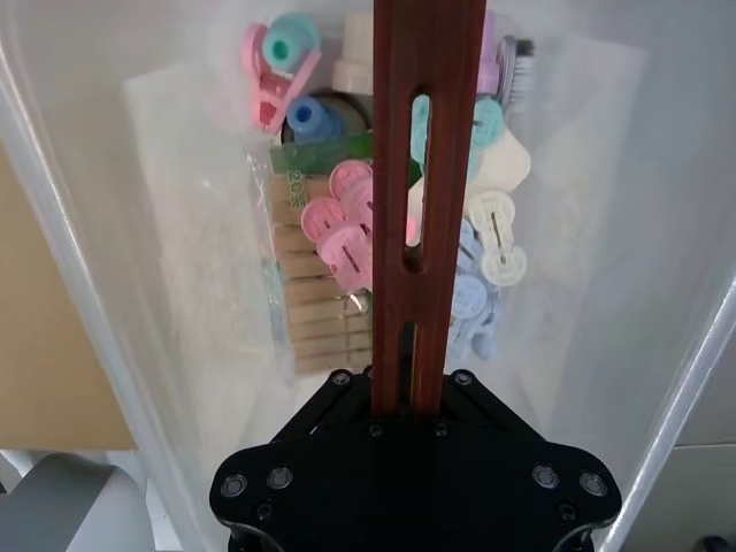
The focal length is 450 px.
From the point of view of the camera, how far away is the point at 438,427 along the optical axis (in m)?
0.123

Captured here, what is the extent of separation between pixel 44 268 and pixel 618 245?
43.4 centimetres

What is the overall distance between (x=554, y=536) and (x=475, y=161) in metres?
0.205

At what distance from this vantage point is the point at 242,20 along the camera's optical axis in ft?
0.802

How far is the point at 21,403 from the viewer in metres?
0.421

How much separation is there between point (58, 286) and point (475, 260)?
1.091 feet

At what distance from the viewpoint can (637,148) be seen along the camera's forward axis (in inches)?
10.70

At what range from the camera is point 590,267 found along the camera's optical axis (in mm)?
312

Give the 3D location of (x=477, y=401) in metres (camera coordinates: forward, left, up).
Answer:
(0.139, -0.035, -0.039)

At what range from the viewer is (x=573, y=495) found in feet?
0.342

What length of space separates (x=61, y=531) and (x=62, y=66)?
1.413 ft

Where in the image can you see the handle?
[420, 139]

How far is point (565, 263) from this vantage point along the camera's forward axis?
1.017ft

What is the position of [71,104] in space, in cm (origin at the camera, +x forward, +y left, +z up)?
(29.0, 19.1, 11.2)

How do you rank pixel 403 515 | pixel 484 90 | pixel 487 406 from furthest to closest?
1. pixel 484 90
2. pixel 487 406
3. pixel 403 515

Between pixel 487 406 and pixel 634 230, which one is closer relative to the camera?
pixel 487 406

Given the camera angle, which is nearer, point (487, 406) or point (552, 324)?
point (487, 406)

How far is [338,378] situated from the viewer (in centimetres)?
14.7
